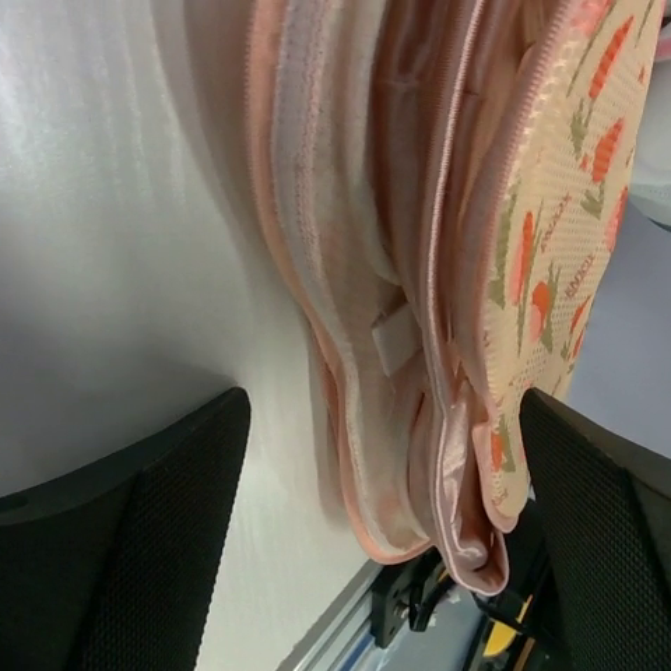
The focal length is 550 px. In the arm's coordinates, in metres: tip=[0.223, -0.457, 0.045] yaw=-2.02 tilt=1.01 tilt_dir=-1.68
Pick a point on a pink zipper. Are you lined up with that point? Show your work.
Pink zipper: at (438, 182)
Going straight down, the gripper lands at: (296, 368)
Offset right in the picture ≈ 0.004 m
Offset up in the picture ≈ 0.062 m
Picture right, in the arm's axes = (cos(yaw), sin(yaw)) = (cos(-2.02), sin(-2.02)) = (-0.434, -0.901)
Picture up, in the arm's axes = (-sin(yaw), cos(yaw)) = (0.901, -0.434)
Move = offset right × picture right + offset up × picture up = 0.004 × (-0.434, -0.901) + 0.062 × (0.901, -0.434) = (0.054, -0.031) m
Target = tip + move = (0.223, -0.457) + (0.054, -0.031) = (0.277, -0.488) m
Distance to move = √(0.054² + (-0.031)²) = 0.062 m
Lined up (within 0.02 m)? 0.062 ≥ 0.02, so no
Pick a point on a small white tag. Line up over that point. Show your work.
Small white tag: at (396, 340)
Going straight down, the gripper lands at: (296, 368)
Offset right in the picture ≈ 0.033 m
Offset up in the picture ≈ -0.003 m
Picture right, in the arm's axes = (cos(yaw), sin(yaw)) = (cos(-2.02), sin(-2.02)) = (-0.434, -0.901)
Picture up, in the arm's axes = (-sin(yaw), cos(yaw)) = (0.901, -0.434)
Move = offset right × picture right + offset up × picture up = 0.033 × (-0.434, -0.901) + (-0.003) × (0.901, -0.434) = (-0.017, -0.028) m
Target = tip + move = (0.223, -0.457) + (-0.017, -0.028) = (0.206, -0.485) m
Distance to move = √((-0.017)² + (-0.028)²) = 0.033 m
Lined up already (within 0.02 m)? 0.033 ≥ 0.02, so no
